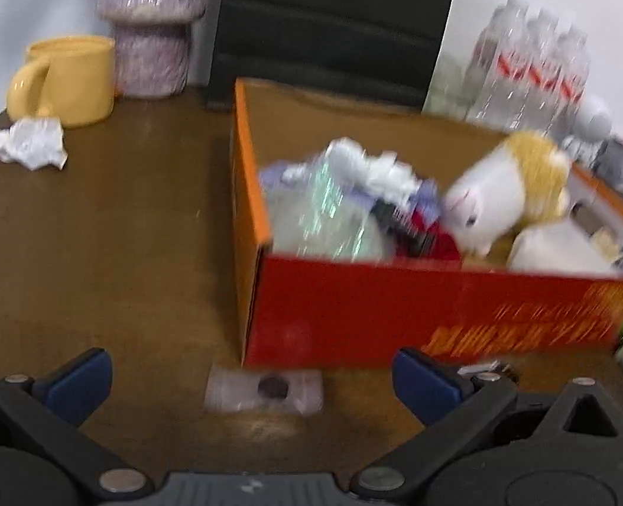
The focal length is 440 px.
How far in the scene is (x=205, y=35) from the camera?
0.516m

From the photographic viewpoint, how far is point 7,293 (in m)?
0.199

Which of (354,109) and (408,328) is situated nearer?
(408,328)

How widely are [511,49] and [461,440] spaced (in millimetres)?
620

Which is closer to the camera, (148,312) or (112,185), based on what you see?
(148,312)

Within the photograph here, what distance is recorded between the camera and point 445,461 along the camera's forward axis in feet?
0.221

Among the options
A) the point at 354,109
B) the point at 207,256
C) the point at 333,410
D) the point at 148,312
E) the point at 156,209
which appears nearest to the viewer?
the point at 333,410

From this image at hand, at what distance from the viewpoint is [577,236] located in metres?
0.298

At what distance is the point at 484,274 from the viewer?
0.186 metres

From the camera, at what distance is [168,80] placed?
477mm

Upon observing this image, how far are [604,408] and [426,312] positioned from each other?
0.119 metres

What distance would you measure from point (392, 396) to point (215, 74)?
39.5 cm

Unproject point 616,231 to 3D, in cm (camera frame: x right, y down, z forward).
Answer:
(27.8, -1.7, 32.9)

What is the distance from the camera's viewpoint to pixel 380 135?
38.7 centimetres

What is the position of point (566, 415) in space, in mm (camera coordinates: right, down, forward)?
(54, 33, 77)

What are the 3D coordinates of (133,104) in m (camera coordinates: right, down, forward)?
(-0.200, -0.171, 0.455)

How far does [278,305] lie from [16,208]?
0.215 meters

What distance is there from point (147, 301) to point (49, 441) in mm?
167

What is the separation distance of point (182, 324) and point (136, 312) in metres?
0.026

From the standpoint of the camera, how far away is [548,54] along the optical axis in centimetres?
55.1

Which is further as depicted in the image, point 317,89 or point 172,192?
point 317,89

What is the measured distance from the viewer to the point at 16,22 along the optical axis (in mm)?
470

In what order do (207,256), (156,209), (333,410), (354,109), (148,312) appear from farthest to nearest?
1. (354,109)
2. (156,209)
3. (207,256)
4. (148,312)
5. (333,410)
